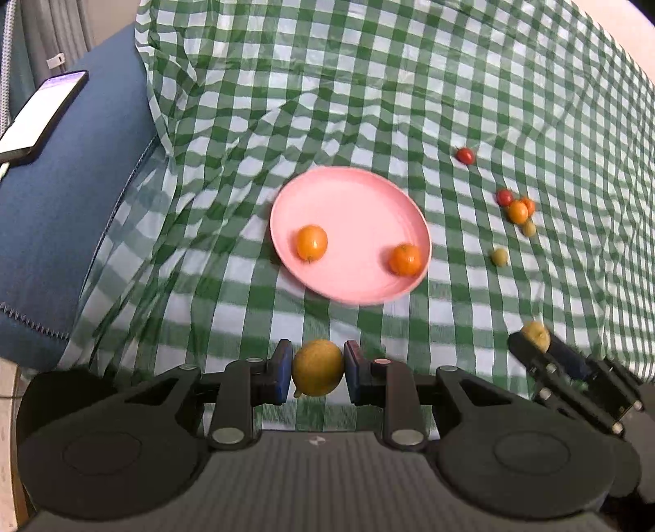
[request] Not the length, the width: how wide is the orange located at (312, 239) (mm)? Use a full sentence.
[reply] The estimated width of the orange located at (312, 239) is 34 millimetres.
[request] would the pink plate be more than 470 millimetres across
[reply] no
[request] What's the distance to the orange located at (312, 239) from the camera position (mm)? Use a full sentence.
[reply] The orange located at (312, 239) is at a depth of 330 millimetres.
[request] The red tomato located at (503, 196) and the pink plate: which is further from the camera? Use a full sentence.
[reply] Comparing the red tomato located at (503, 196) with the pink plate, the object at greater depth is the red tomato.
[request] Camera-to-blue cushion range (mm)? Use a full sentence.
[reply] From where the picture was taken, the blue cushion is about 258 millimetres away.
